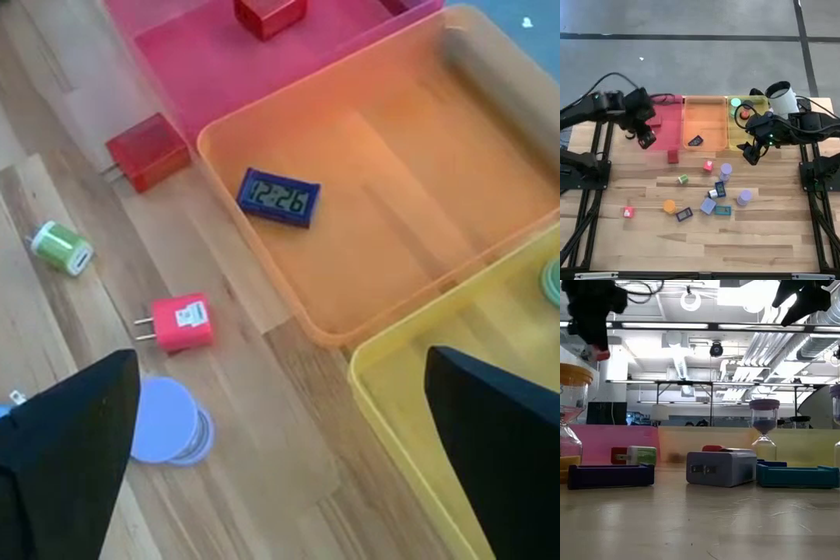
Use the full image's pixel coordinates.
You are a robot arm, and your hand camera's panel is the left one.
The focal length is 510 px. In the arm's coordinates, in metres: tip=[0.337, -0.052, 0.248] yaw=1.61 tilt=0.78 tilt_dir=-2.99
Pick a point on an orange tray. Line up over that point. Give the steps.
Orange tray: at (422, 204)
Going straight down, the gripper lands at: (304, 457)
Offset right in the picture ~ 0.106 m
Offset up in the picture ~ 0.195 m
Picture right, in the arm's axes = (cos(yaw), sin(yaw)) = (cos(1.61), sin(1.61)) = (-0.039, 0.999)
Picture up, in the arm's axes = (-sin(yaw), cos(yaw)) = (-0.999, -0.039)
Move = offset right * picture right + offset up * picture up = 0.106 * (-0.039, 0.999) + 0.195 * (-0.999, -0.039) = (-0.199, 0.098) m
Target = tip + move = (0.337, -0.052) + (-0.199, 0.098) = (0.138, 0.046) m
Length of the move = sqrt((-0.199)**2 + 0.098**2) = 0.222 m
Lined up already (within 0.02 m)? 0.222 >= 0.02, so no
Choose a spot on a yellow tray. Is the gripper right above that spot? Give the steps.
Yellow tray: at (403, 386)
Going straight down, the gripper lands at: (304, 457)
Offset right in the picture ~ 0.073 m
Offset up in the picture ~ 0.048 m
Picture right, in the arm's axes = (cos(yaw), sin(yaw)) = (cos(1.61), sin(1.61)) = (-0.039, 0.999)
Picture up, in the arm's axes = (-sin(yaw), cos(yaw)) = (-0.999, -0.039)
Move = offset right * picture right + offset up * picture up = 0.073 * (-0.039, 0.999) + 0.048 * (-0.999, -0.039) = (-0.051, 0.071) m
Target = tip + move = (0.337, -0.052) + (-0.051, 0.071) = (0.286, 0.019) m
Length of the move = sqrt((-0.051)**2 + 0.071**2) = 0.087 m
Lined up (within 0.02 m)? 0.087 >= 0.02, so no
